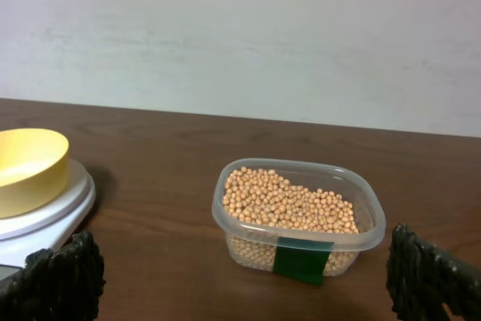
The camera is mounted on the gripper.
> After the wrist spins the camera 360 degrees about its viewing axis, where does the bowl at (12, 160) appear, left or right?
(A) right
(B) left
(B)
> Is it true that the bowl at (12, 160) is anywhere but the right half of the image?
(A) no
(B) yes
(B)
